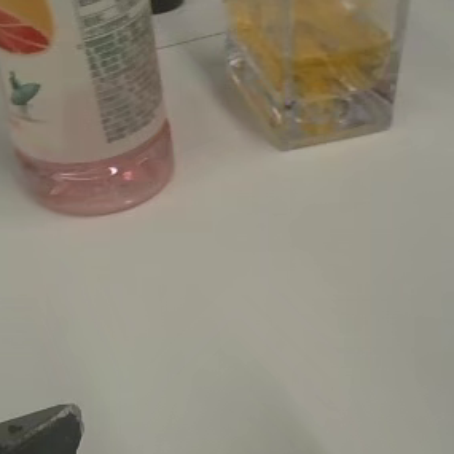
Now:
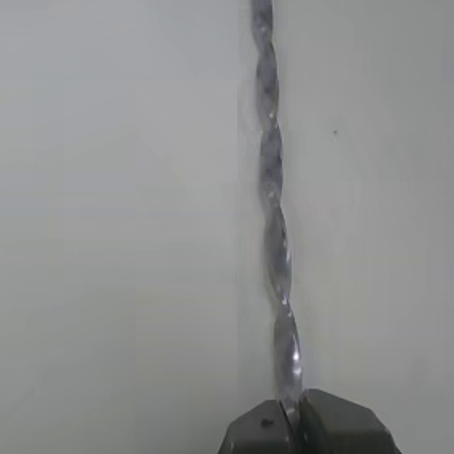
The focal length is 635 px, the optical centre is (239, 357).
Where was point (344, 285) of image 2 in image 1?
out of view
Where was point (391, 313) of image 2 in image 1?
out of view
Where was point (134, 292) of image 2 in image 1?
out of view
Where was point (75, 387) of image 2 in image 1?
out of view
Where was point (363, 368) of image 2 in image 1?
out of view
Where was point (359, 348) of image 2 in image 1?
out of view
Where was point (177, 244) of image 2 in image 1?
out of view
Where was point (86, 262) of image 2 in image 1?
out of view
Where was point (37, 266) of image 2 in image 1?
out of view
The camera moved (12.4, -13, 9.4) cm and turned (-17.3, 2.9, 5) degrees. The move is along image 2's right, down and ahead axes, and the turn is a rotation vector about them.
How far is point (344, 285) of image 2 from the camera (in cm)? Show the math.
Match in image 1: out of view, so can't triangulate
Estimated depth ≈ 11.7 cm
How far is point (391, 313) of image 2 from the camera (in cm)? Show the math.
Match in image 1: out of view, so can't triangulate
Estimated depth ≈ 11.4 cm
